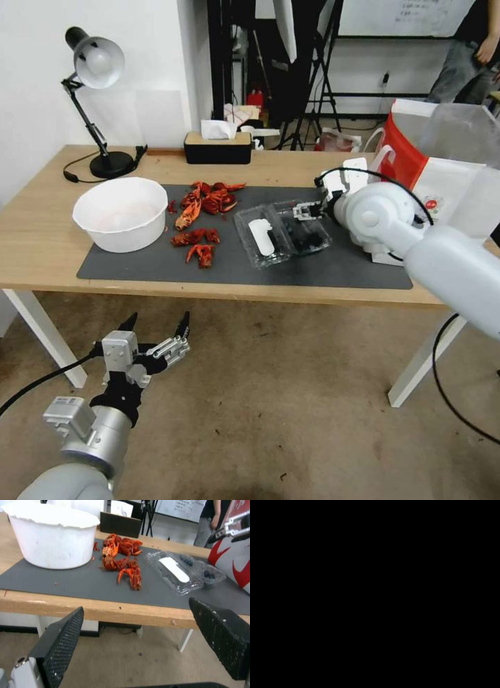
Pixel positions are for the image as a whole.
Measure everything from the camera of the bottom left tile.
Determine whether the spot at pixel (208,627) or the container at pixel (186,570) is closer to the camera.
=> spot at pixel (208,627)
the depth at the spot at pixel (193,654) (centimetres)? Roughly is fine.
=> 128
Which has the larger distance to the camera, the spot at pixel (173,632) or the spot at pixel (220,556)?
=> spot at pixel (173,632)
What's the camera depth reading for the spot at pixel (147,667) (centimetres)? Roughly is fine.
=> 108
